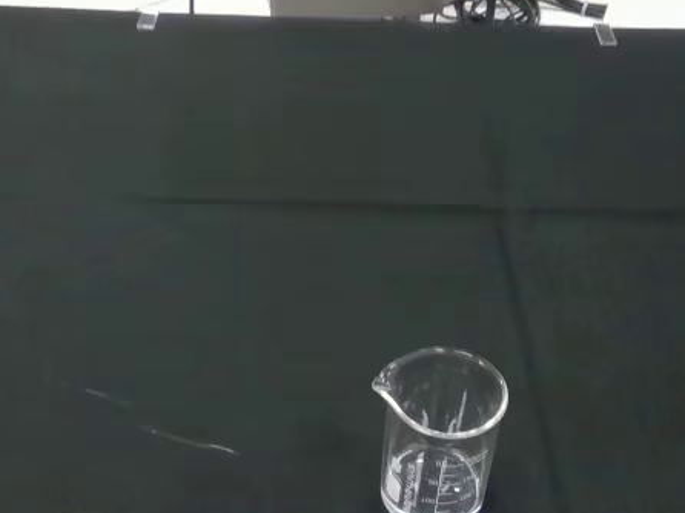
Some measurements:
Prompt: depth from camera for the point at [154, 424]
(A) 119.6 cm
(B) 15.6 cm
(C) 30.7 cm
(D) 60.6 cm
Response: (D) 60.6 cm

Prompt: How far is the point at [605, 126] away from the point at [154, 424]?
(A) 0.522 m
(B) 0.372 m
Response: (A) 0.522 m

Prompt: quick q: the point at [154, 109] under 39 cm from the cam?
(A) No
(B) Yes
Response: (A) No

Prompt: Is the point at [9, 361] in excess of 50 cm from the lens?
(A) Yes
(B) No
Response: (A) Yes

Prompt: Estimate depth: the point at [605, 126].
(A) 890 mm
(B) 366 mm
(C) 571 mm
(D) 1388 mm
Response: (A) 890 mm

